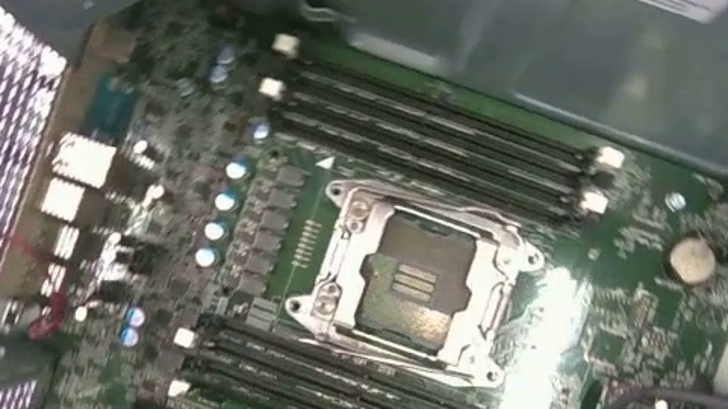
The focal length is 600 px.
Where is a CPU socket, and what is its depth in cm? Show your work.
Position in the image: (418, 273)
Opposite edges: (325, 254), (507, 308)
Span in the image = √((507 - 325)² + (308 - 254)²) = 190 px
Physical span ≈ 8.5 cm
Depth = focal length · physical span / span in the image = 600 · 8.5 / 190 = 26.8 cm
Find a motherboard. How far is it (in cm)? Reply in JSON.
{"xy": [377, 276], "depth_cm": 26.9}
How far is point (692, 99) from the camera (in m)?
0.21
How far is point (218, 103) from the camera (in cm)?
27.4
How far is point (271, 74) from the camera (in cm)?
25.8
